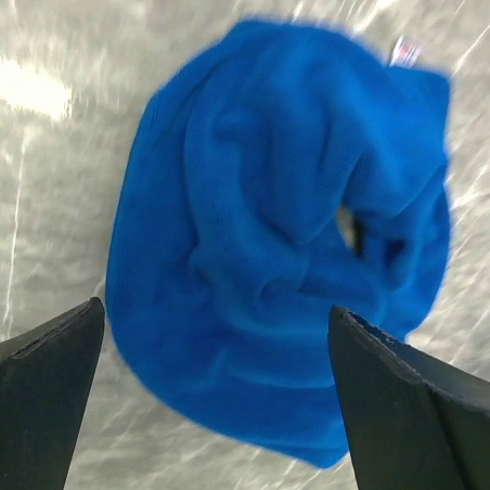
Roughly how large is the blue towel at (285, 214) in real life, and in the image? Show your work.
Real size ≈ 24.9 cm
Edge pixels: (213, 430), (346, 37)
Size in pixels = √((346 − 213)² + (430 − 37)²) = 415 px
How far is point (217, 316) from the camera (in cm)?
25.5
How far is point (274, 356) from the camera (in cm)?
27.0
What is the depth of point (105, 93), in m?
0.213
